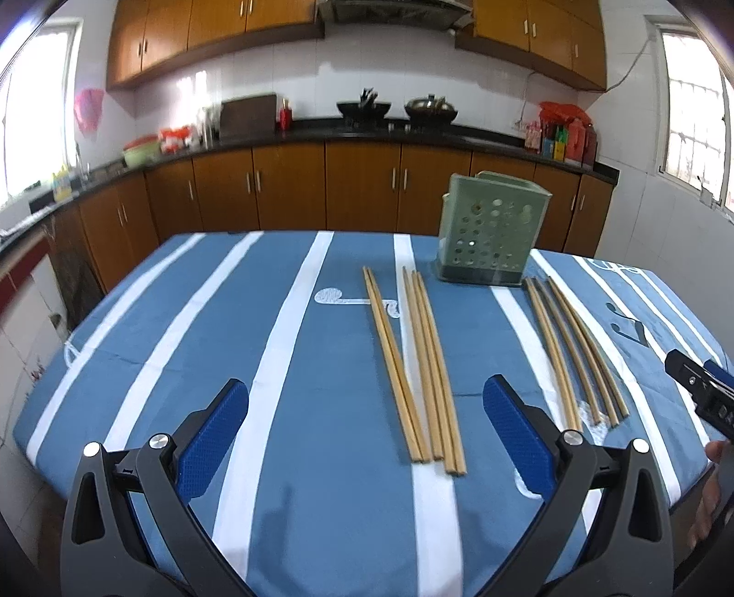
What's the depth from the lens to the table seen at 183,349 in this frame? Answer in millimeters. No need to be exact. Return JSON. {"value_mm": 250}
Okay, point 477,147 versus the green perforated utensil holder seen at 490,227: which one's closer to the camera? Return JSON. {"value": "green perforated utensil holder seen at 490,227"}
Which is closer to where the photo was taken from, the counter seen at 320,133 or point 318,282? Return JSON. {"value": "point 318,282"}
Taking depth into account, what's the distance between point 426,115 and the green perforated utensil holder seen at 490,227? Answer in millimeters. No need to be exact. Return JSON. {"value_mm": 1421}
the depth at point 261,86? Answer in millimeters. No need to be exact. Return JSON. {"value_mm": 1462}
